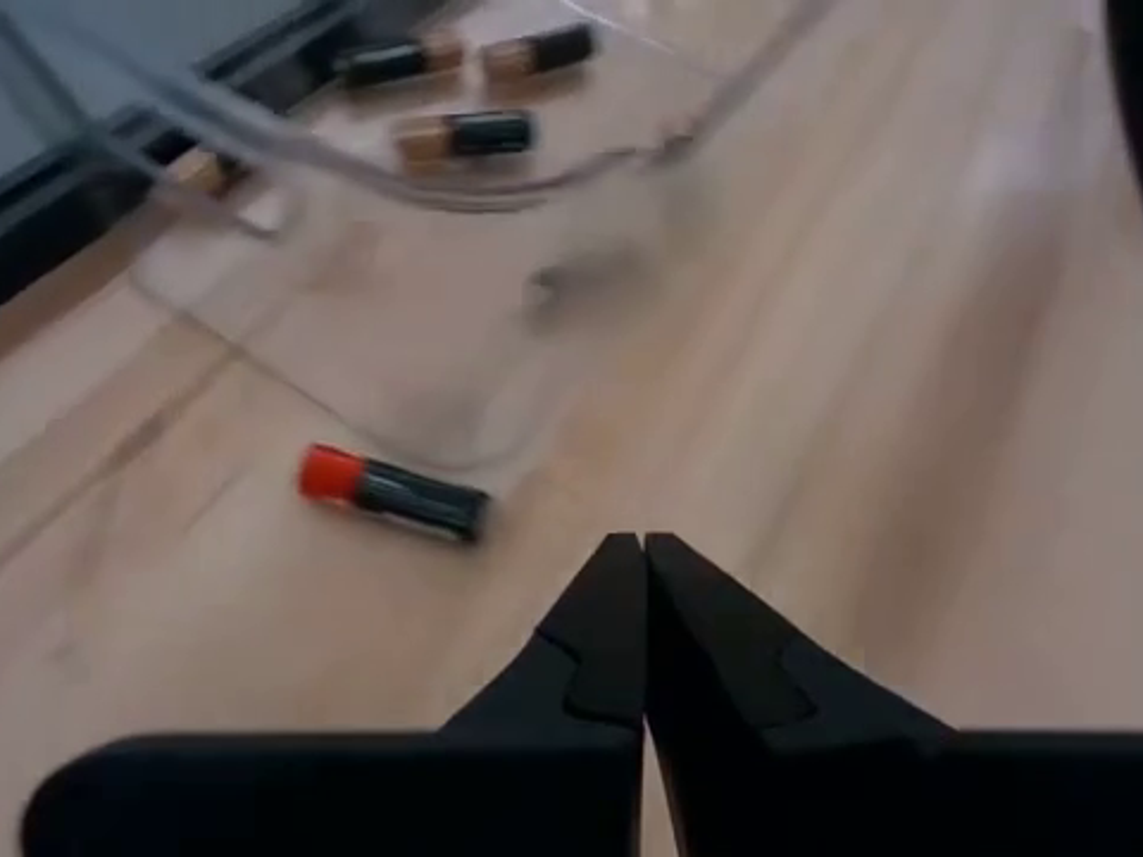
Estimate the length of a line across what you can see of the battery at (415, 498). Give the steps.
Real size ≈ 4.9 cm
Endpoints: (300, 467), (484, 518)
Size in the image = √((484 - 300)² + (518 - 467)²) = 191 px
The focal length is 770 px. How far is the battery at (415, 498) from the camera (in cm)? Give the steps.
Depth = focal length · real size / size in the image = 770 · 4.9 / 191 = 19.8 cm
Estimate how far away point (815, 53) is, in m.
0.356
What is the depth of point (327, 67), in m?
0.293
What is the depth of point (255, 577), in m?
0.192
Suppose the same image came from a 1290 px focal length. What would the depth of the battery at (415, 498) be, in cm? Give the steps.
Depth = focal length · real size / size in the image = 1290 · 4.9 / 191 = 33.1 cm
